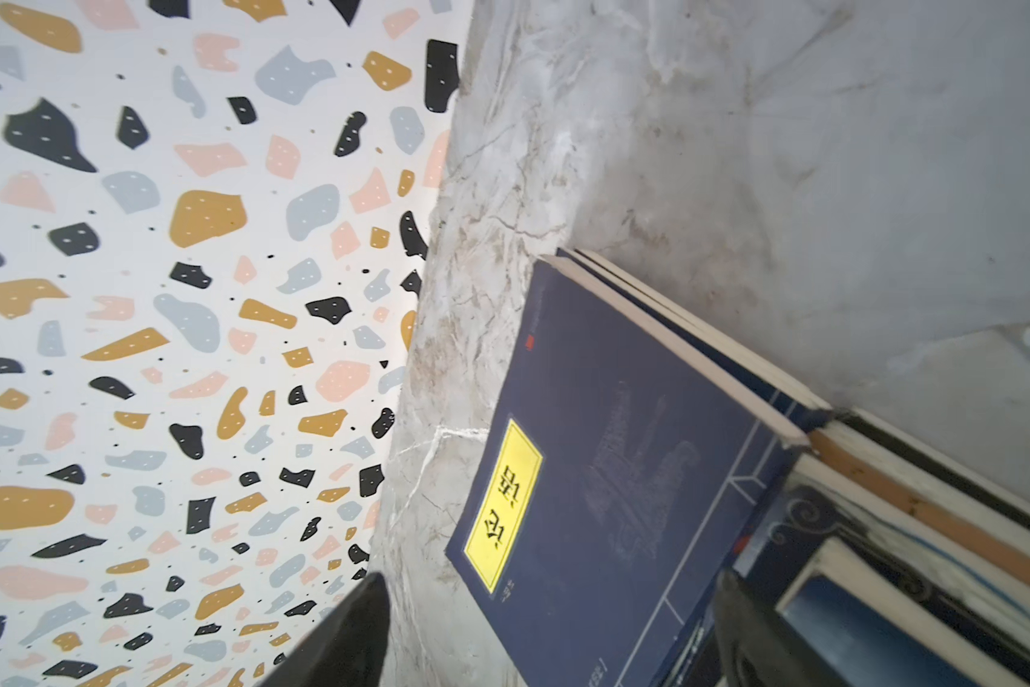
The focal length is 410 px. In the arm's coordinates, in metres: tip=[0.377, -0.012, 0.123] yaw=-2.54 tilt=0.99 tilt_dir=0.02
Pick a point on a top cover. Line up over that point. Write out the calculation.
Top cover: at (608, 471)
Spot straight below the gripper: (687, 537)
Error right in the picture ≈ -0.036 m
Error up in the picture ≈ 0.011 m
Picture right, in the arm's axes = (cos(yaw), sin(yaw)) = (cos(-2.54), sin(-2.54)) = (-0.824, -0.566)
Picture up, in the arm's axes = (-sin(yaw), cos(yaw)) = (0.566, -0.824)
Move = error right × picture right + error up × picture up = -0.036 × (-0.824, -0.566) + 0.011 × (0.566, -0.824) = (0.036, 0.011) m
Goal = tip + move = (0.377, -0.012) + (0.036, 0.011) = (0.413, -0.001) m
Distance to move = √(0.036² + 0.011²) = 0.038 m
Already lined up (within 0.02 m)? 0.038 ≥ 0.02, so no
